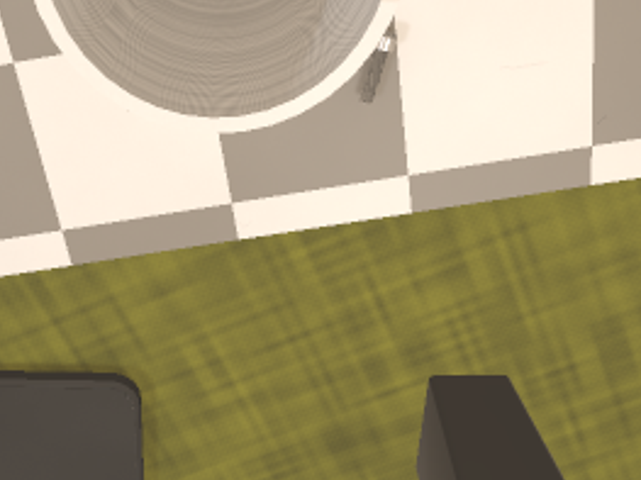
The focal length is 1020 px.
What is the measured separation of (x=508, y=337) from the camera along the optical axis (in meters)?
0.342

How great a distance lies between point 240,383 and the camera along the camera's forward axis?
1.125ft

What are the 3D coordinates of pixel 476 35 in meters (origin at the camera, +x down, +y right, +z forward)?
(-0.056, 0.043, 0.293)

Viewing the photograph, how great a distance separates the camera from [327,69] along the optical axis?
189mm

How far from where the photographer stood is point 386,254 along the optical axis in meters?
0.324

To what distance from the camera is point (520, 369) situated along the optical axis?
0.348m

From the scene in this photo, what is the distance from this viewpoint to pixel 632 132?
310mm

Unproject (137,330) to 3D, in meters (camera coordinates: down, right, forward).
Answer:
(0.030, -0.060, 0.330)

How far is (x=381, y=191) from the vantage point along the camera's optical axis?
1.024ft

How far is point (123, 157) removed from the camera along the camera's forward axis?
0.986 feet
